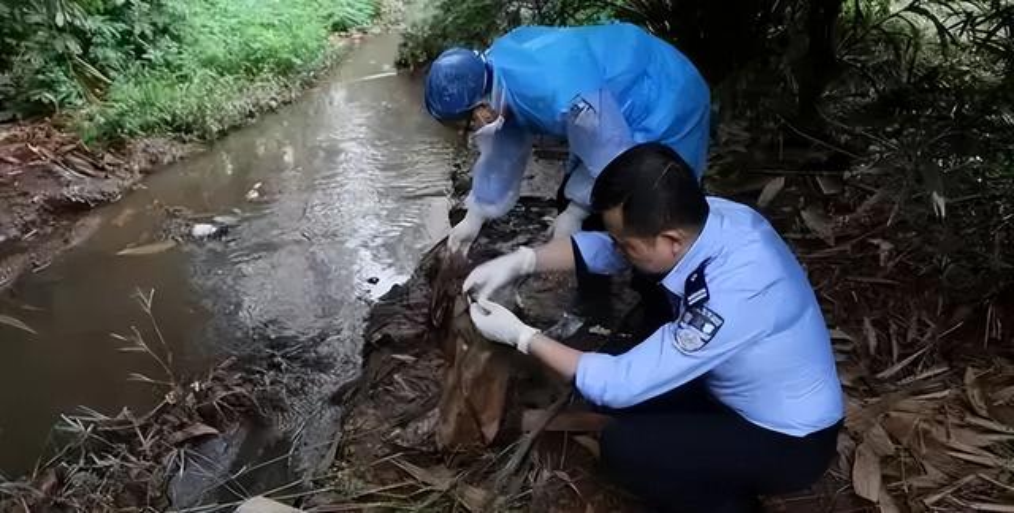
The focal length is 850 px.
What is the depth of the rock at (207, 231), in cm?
541.8
